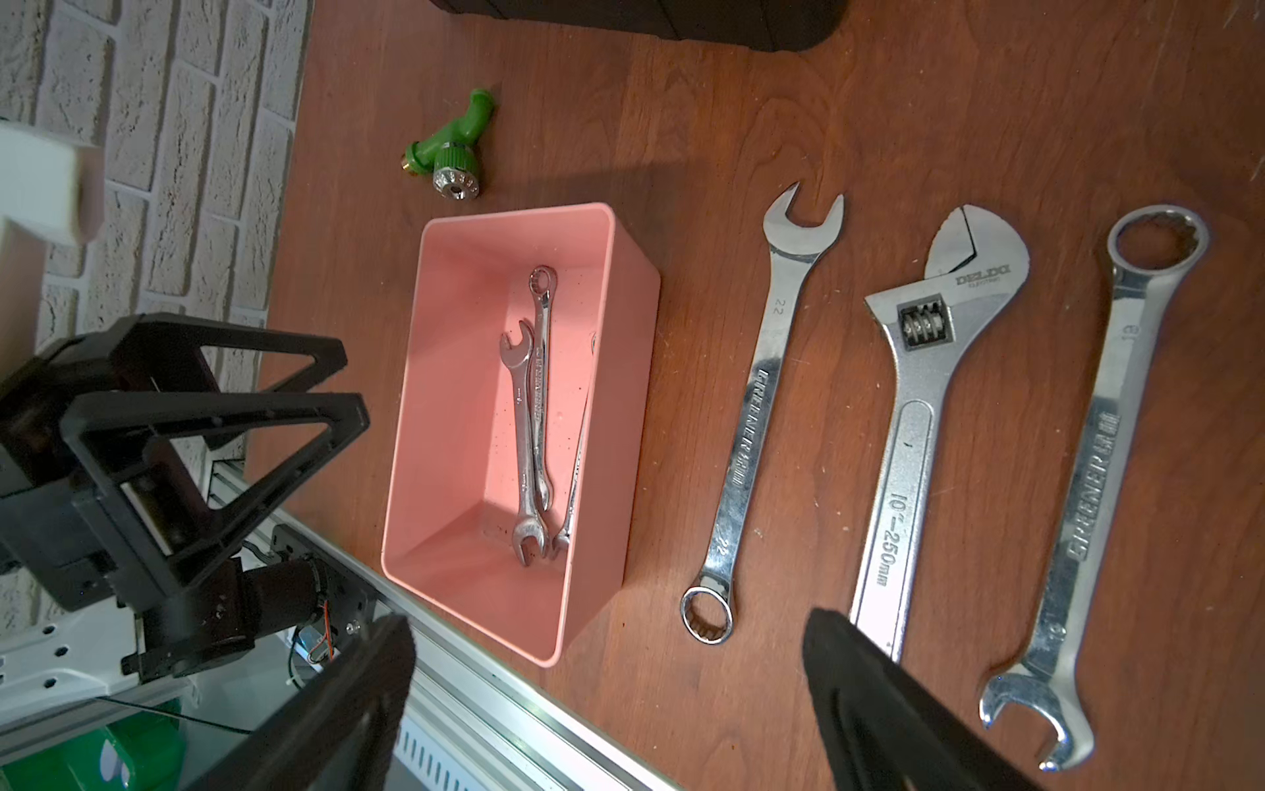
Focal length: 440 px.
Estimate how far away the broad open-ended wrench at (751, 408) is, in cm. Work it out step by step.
Actual span ≈ 23.4 cm
Edges: (691, 633), (801, 227)
Span in the image = √((801 − 691)² + (633 − 227)²) = 421 px
Depth = focal length × actual span ÷ span in the image = 440 × 23.4 ÷ 421 = 24.5 cm
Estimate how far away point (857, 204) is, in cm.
24.5
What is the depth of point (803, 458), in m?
0.251
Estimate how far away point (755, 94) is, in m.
0.278
